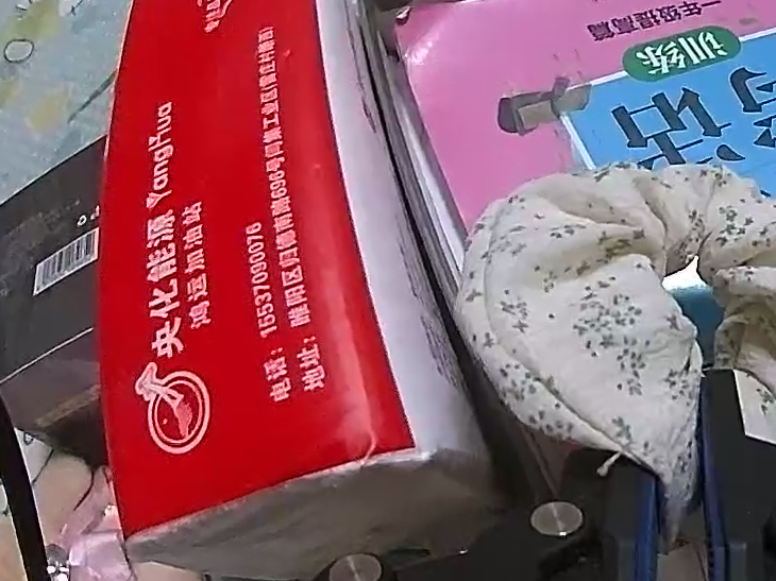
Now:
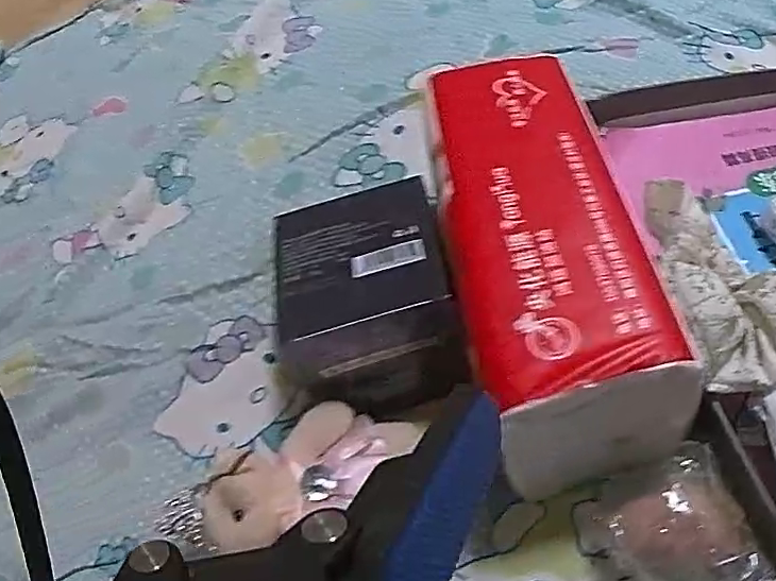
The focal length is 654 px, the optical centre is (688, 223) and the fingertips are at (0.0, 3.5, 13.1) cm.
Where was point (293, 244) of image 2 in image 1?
out of view
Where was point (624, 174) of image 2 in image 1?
[416, 75]
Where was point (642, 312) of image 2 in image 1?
[314, 355]
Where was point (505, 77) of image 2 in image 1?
out of view
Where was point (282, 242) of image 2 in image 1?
out of view
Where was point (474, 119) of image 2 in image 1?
[161, 31]
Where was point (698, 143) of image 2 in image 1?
[552, 13]
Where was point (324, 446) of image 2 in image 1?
[62, 517]
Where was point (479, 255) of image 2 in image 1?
[115, 257]
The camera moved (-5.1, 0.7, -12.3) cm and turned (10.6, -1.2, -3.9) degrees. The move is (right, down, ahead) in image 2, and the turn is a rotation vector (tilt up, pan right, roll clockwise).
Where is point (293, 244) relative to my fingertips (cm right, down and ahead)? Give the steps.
Match in image 1: out of view, so can't triangulate
Depth ≈ 24.2 cm
Right of the camera ≈ -16.8 cm
Down from the camera ≈ 0.9 cm
Offset = (right, down, depth) - fingertips = (-16.8, 0.9, 24.2) - (0.0, 3.5, 13.1) = (-16.8, -2.6, 11.1) cm
If I closed now, would that point be between the fingertips? no
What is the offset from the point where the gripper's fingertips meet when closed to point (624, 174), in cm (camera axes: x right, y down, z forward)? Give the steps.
Match in image 1: (416, 75)
Lens distortion: significant, but it mostly cancels in the depth
With the camera's turn undone = (416, 75) rotated by (-10.6, 1.2, 3.9) degrees = (445, 182)
Shift in x = 445 - 624 = -179 px
Pixels from centre = 445 - 688 = -243 px
Depth = (focal length * move right - pixels from centre * move ahead) / shift = (654 * (-5.1) - (-243) * (-12.3)) / (-179) = (-3335.4 - 2988.9) / (-179) = -6324.3 / (-179) = 35.3 cm
Right of the camera = (x - centre x) * depth / focal length = (624 - 688) * 35.3 / 654 = -3.5 cm
Down from the camera = (y - centre y) * depth / focal length = (174 - 223) * 35.3 / 654 = -2.6 cm
Offset = (right, down, depth) - fingertips = (-3.5, -2.6, 35.3) - (0.0, 3.5, 13.1) = (-3.5, -6.1, 22.2) cm
If I closed now, would that point be between the fingertips? no
